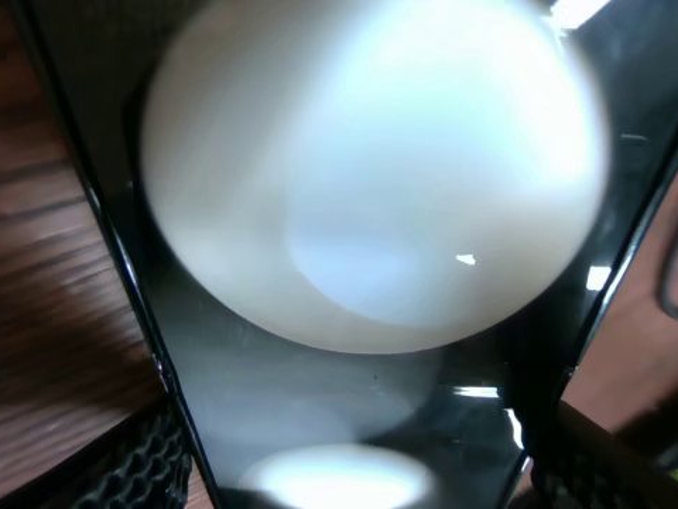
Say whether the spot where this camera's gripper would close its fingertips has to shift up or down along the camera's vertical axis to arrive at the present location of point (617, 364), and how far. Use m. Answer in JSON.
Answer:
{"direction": "down", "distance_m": 0.023}

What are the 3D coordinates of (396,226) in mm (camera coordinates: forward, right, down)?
(62, 8, -4)

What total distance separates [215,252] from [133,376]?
42mm

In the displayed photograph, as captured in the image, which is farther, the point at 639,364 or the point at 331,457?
the point at 639,364

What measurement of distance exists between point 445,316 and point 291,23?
0.045m

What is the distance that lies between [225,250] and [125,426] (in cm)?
3.6

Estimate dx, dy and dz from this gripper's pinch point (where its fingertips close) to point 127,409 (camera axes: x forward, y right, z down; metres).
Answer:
(0.000, -0.048, -0.003)

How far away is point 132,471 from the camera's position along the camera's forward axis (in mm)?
71

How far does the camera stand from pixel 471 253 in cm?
6.3

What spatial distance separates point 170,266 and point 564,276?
57mm

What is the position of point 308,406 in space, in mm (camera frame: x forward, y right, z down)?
(80, -5, 26)

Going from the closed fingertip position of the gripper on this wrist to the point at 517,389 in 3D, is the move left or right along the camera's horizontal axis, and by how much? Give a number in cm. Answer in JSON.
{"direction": "right", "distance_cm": 2.5}

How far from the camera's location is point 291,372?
0.248 ft

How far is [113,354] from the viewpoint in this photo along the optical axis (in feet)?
0.279

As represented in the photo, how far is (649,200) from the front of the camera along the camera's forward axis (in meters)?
0.060

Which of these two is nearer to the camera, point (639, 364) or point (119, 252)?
point (119, 252)

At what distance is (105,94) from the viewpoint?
0.054m

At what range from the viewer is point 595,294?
6.8 cm

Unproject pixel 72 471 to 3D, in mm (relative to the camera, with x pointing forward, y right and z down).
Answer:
(63, -35, 29)

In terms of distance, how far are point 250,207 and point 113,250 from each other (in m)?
0.027

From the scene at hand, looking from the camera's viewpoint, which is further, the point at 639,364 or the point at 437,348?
the point at 639,364

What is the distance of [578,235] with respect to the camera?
0.205 feet

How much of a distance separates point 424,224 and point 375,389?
3.2cm

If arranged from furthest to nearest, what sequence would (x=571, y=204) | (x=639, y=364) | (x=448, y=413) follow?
(x=639, y=364) → (x=448, y=413) → (x=571, y=204)

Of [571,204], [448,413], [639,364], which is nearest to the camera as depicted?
[571,204]

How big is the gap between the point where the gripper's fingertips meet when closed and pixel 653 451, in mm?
334

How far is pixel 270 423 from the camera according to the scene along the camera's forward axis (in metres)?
0.083
